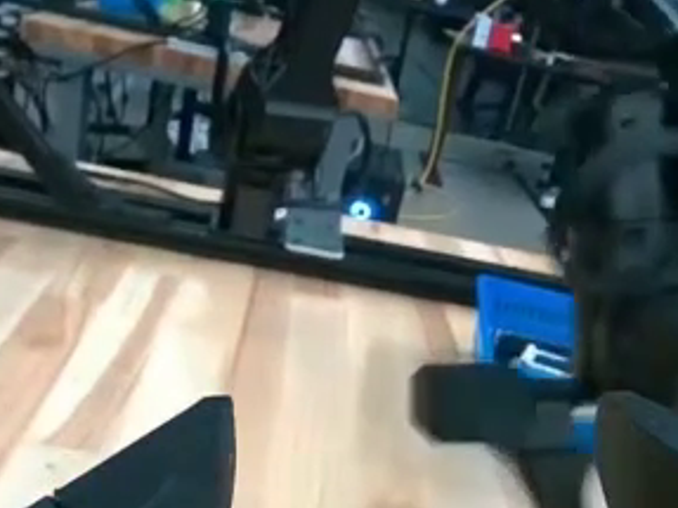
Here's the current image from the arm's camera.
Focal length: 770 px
Of the spot at pixel (251,398) and the spot at pixel (596,287), the camera is farther from the spot at pixel (251,398).
Looking at the spot at pixel (282,72) and the spot at pixel (140,53), what sits nearer the lens is the spot at pixel (282,72).
Along the camera's viewing axis, the spot at pixel (405,284) is 0.673 m out.
The spot at pixel (119,27) has a depth from the camera of 1.666 m.
As the crow flies, the spot at pixel (140,53) to the spot at pixel (119,27) is 0.109 m.
In camera coordinates, the spot at pixel (468,261) has a depth of 0.742 m.
